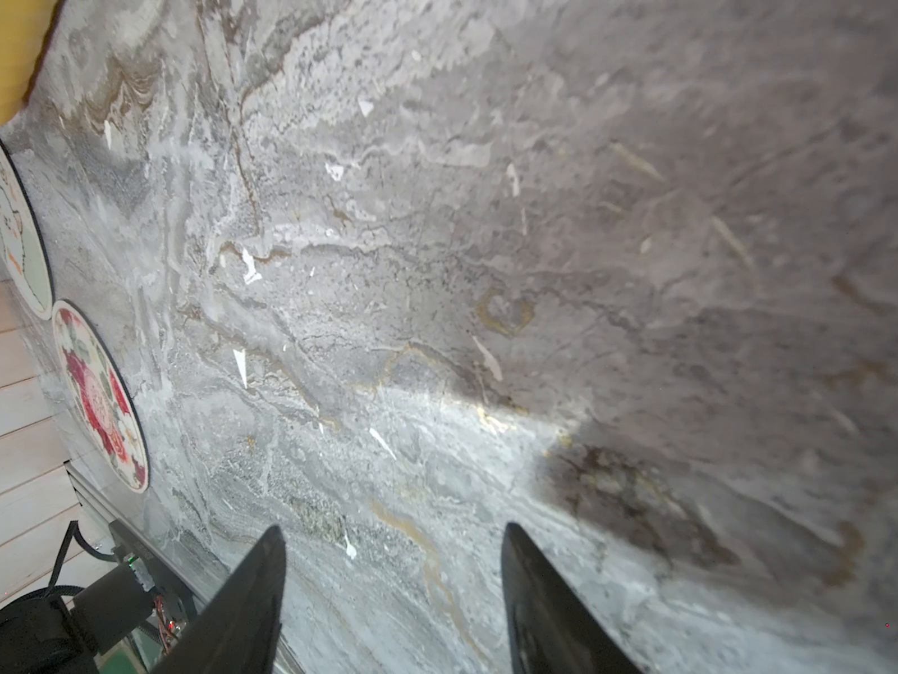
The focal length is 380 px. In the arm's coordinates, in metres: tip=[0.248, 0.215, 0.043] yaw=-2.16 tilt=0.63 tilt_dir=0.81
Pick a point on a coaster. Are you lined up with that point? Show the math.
Coaster: at (98, 389)
Going straight down, the gripper lands at: (461, 474)
Error right in the image ≈ -0.357 m
Error up in the image ≈ -0.086 m (measured parallel to the ground, though from here the point appears above the landing spot)
Image right, in the arm's axes = (cos(yaw), sin(yaw)) = (cos(-2.16), sin(-2.16)) = (-0.556, -0.831)
Image up, in the arm's axes = (-sin(yaw), cos(yaw)) = (0.831, -0.556)
Move = error right × image right + error up × image up = -0.357 × (-0.556, -0.831) + (-0.086) × (0.831, -0.556) = (0.127, 0.344) m
New position = tip + move = (0.248, 0.215) + (0.127, 0.344) = (0.375, 0.559) m
Length of the move = √(0.127² + 0.344²) = 0.367 m
Lined up (within 0.02 m)? 0.367 ≥ 0.02, so no
